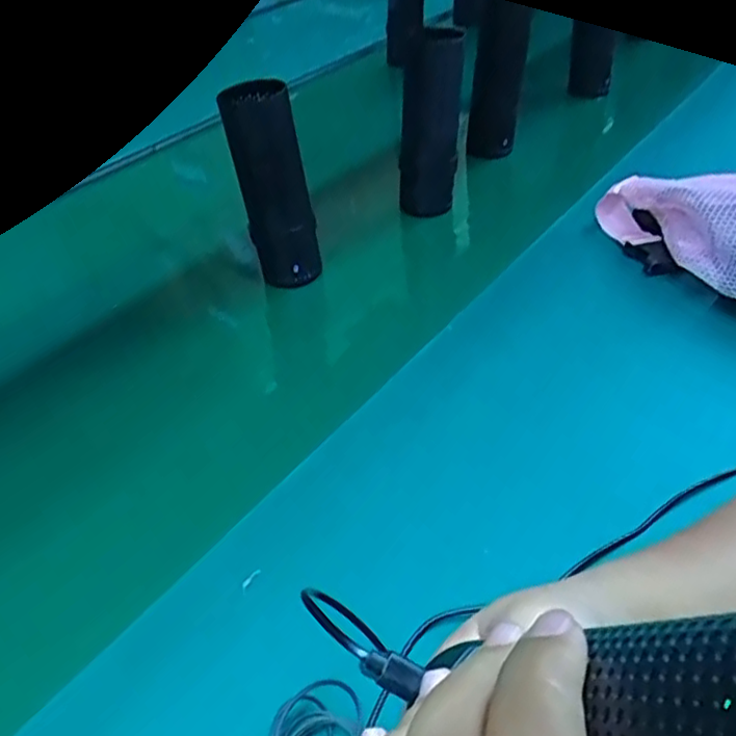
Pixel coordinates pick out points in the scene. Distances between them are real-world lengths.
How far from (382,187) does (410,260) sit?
0.269 ft

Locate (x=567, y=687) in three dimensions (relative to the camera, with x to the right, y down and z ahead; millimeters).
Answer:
(34, 55, 116)

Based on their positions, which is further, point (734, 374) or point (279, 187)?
point (279, 187)

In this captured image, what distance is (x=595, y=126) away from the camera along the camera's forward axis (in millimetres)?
879

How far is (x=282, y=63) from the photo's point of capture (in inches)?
40.76

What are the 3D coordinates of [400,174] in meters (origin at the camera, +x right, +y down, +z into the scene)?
(0.033, -0.192, 0.667)

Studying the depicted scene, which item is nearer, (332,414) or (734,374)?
(734,374)

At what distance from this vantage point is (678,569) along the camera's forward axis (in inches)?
11.85

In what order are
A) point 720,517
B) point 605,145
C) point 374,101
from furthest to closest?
point 374,101, point 605,145, point 720,517

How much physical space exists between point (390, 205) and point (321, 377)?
0.192m

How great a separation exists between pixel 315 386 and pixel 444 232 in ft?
0.692

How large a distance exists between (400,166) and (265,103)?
0.182 metres

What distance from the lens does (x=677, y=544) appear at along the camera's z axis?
12.42 inches

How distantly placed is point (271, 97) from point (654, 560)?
41.4 cm

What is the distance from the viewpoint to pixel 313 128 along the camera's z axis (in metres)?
1.064

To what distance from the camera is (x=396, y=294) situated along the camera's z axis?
28.17 inches

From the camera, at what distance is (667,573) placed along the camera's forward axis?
11.77 inches

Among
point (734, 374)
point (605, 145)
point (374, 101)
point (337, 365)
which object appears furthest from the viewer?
point (374, 101)

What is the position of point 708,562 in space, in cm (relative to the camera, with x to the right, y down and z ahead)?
(15.3, 8.7, 30.1)

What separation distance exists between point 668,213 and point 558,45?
1.439ft

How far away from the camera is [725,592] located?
289 mm

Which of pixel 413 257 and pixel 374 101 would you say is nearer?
pixel 413 257

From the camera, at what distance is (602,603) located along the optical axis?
28.0 centimetres
